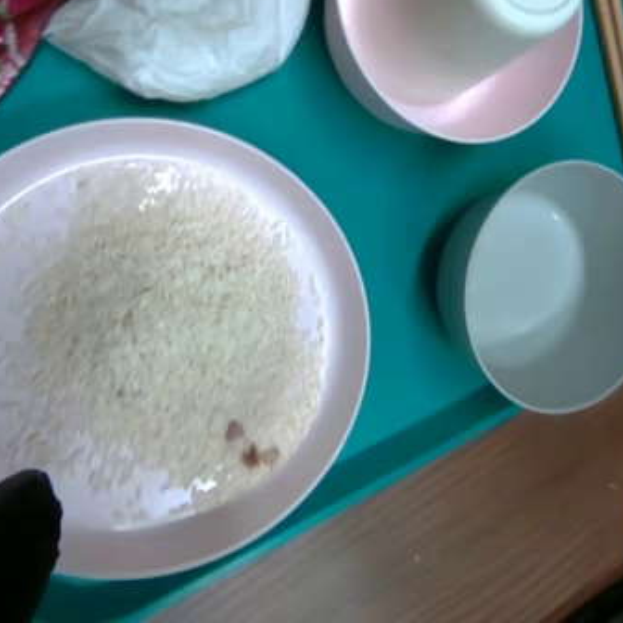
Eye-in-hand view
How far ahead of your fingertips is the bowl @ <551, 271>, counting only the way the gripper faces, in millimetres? 235 mm or so.
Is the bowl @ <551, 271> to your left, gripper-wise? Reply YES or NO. NO
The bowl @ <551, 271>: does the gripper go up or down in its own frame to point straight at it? The gripper should go down.
